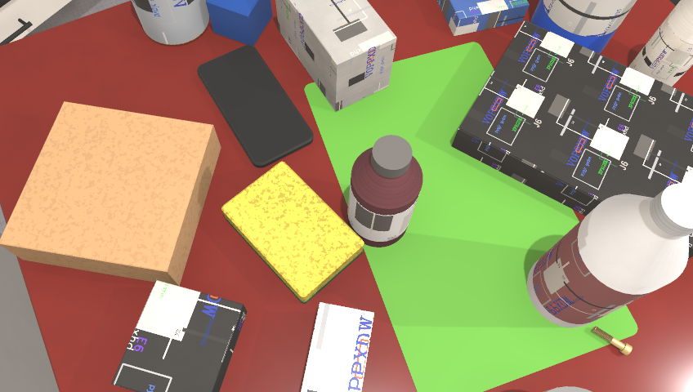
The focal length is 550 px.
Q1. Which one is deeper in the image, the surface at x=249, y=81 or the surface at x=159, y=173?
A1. surface at x=249, y=81

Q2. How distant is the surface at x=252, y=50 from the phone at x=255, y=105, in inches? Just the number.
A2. 3

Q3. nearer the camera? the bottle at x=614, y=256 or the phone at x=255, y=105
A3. bottle

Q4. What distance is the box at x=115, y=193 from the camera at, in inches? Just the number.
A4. 19

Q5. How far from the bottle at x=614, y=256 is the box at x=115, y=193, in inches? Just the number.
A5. 16

